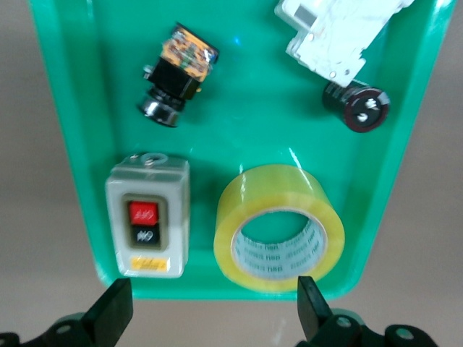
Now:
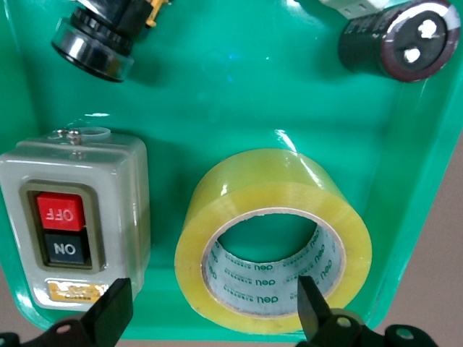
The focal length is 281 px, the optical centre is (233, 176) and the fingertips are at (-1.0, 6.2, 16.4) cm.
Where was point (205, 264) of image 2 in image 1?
[233, 246]
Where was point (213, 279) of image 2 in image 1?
[238, 256]
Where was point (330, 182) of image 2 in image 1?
[318, 188]
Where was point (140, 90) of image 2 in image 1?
[186, 127]
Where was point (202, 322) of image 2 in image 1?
[229, 285]
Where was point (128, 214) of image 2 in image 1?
[183, 213]
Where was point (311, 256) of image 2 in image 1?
[305, 238]
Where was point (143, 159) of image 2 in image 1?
[189, 173]
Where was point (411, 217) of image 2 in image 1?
[372, 211]
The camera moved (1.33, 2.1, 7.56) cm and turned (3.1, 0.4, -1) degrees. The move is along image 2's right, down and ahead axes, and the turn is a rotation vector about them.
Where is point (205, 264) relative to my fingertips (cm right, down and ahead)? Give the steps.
Match in image 1: (233, 246)
Lens distortion: small
Corrected for the turn = (233, 246) rotated by (-3.1, -0.4, 1) degrees = (230, 262)
Disparity in x = 230 - 205 = 25 px
Pixels from centre = 230 - 233 = -3 px
Depth = (focal length * move right - pixels from centre * move ahead) / disparity = (281 * 1.33 - (-3) * 7.56) / 25 = (373.73 - (-22.68)) / 25 = 396.41 / 25 = 15.9 cm
Right of the camera = (x - centre x) * depth / focal length = (205 - 233) * 15.9 / 281 = -1.6 cm
Down from the camera = (y - centre y) * depth / focal length = (264 - 176) * 15.9 / 281 = 5.0 cm
From the fingertips = (right, down, depth) - fingertips = (-1.6, 5.0, 15.9) - (-1.0, 6.2, 16.4) = (-0.6, -1.2, -0.5) cm
Would closing now pinch that exact spot? maybe
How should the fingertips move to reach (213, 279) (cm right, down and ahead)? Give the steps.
Match in image 1: (238, 256)
Lens distortion: small
Corrected for the turn = (238, 256) rotated by (-3.1, -0.4, 1) degrees = (235, 273)
Disparity in x = 235 - 213 = 22 px
Pixels from centre = 235 - 233 = 2 px
Depth = (focal length * move right - pixels from centre * move ahead) / disparity = (281 * 1.33 - 2 * 7.56) / 22 = (373.73 - 15.12) / 22 = 358.61 / 22 = 16.3 cm
Right of the camera = (x - centre x) * depth / focal length = (213 - 233) * 16.3 / 281 = -1.2 cm
Down from the camera = (y - centre y) * depth / focal length = (279 - 176) * 16.3 / 281 = 6.0 cm
From the fingertips = (right, down, depth) - fingertips = (-1.2, 6.0, 16.3) - (-1.0, 6.2, 16.4) = (-0.2, -0.2, -0.1) cm
Would closing now pinch that exact spot? yes
